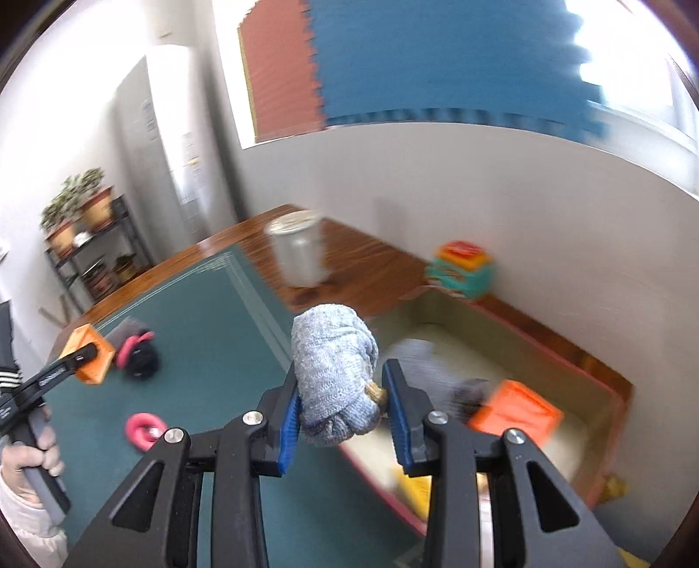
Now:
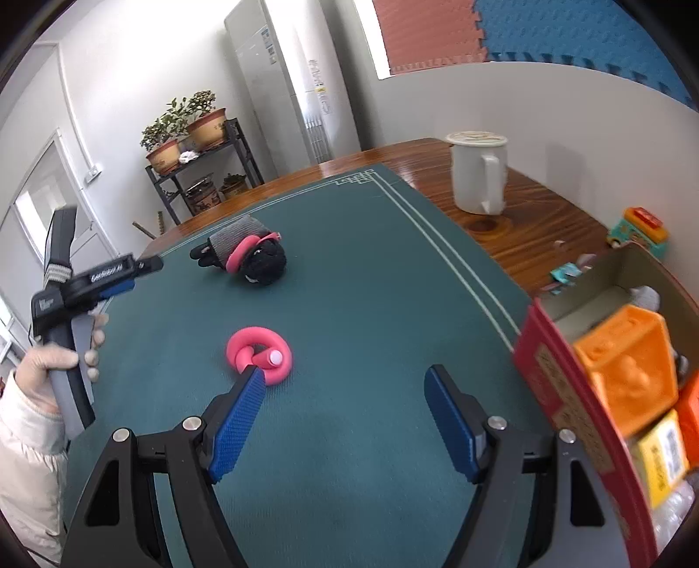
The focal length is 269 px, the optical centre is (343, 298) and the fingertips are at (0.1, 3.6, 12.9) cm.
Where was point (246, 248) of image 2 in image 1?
[128, 348]
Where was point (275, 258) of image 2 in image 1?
[149, 356]
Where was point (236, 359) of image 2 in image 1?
[134, 438]
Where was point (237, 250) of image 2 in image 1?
[123, 350]
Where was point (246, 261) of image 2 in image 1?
[130, 360]
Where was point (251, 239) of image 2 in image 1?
[131, 340]
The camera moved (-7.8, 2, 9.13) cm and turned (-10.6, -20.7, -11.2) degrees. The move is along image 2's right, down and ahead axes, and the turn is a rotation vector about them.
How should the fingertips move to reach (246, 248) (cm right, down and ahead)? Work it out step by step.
Match in image 1: (128, 348)
Lens distortion: too large to triangulate
Depth ≈ 31.8 cm
Right of the camera ≈ -12.2 cm
Down from the camera ≈ -6.2 cm
From the fingertips = (right, down, depth) - fingertips = (-12.2, -6.2, 31.8) - (0.1, 3.6, 12.9) = (-12.3, -9.8, 18.9) cm
If I closed now, would that point be between the fingertips? no
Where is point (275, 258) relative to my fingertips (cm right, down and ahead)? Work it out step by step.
Match in image 1: (149, 356)
Lens distortion: too large to triangulate
Depth ≈ 29.5 cm
Right of the camera ≈ -7.8 cm
Down from the camera ≈ -4.5 cm
From the fingertips = (right, down, depth) - fingertips = (-7.8, -4.5, 29.5) - (0.1, 3.6, 12.9) = (-7.9, -8.1, 16.6) cm
If I closed now, would that point be between the fingertips? no
